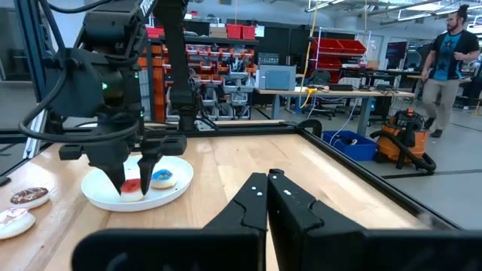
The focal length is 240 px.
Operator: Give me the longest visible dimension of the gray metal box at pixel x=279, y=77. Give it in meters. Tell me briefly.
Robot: Probably 0.327 m.
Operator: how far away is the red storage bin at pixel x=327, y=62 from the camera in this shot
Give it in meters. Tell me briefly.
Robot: Roughly 3.086 m.
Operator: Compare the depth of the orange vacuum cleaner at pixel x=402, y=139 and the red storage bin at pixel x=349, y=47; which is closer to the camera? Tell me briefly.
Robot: The orange vacuum cleaner, it seems.
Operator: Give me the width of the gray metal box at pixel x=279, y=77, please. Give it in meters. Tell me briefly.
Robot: 0.221 m or so.
